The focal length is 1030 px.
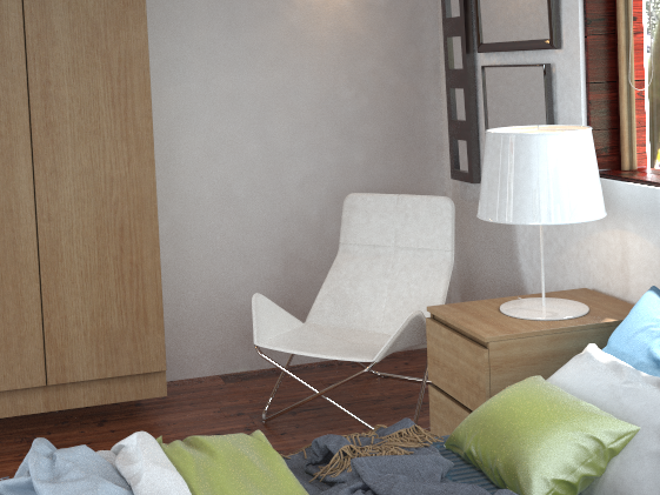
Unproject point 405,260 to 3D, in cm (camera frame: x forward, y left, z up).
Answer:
(414, -30, -5)

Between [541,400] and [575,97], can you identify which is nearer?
[541,400]

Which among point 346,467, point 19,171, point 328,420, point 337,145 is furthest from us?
point 337,145

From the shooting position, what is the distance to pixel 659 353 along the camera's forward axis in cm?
283

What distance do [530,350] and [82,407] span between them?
6.39 ft

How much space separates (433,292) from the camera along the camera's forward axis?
157 inches

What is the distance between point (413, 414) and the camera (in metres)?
4.01

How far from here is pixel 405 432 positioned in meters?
2.79

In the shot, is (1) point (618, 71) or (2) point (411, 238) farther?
(2) point (411, 238)

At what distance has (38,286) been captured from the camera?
3693 millimetres

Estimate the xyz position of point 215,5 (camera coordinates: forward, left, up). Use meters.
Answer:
(4.32, 0.49, 1.04)

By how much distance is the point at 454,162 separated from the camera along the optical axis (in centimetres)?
457

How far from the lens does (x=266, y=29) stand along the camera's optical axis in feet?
14.5

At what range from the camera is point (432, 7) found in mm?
4630

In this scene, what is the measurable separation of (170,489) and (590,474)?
956 mm

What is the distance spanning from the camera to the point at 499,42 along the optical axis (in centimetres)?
406

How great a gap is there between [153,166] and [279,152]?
88 cm

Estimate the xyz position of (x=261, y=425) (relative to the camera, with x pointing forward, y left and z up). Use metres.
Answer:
(3.95, 0.26, -0.66)

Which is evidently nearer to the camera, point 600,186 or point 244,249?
point 600,186

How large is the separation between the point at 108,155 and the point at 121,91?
241mm

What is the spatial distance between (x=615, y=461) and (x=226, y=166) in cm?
244

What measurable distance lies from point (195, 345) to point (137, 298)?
2.52 feet

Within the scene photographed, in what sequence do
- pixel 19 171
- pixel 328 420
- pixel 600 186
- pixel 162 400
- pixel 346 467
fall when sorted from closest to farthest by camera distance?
1. pixel 346 467
2. pixel 600 186
3. pixel 19 171
4. pixel 328 420
5. pixel 162 400
